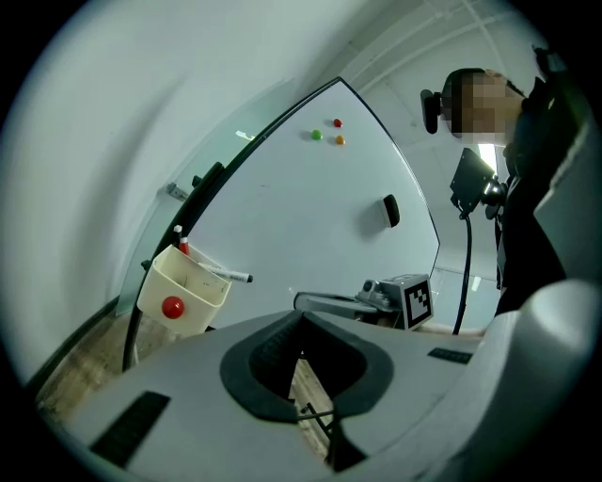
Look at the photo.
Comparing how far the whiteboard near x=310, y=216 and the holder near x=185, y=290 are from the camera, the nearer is the holder.
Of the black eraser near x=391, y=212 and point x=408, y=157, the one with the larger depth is point x=408, y=157.
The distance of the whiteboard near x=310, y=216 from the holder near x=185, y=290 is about 29 centimetres.
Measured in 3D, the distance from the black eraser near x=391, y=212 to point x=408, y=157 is 271 centimetres.
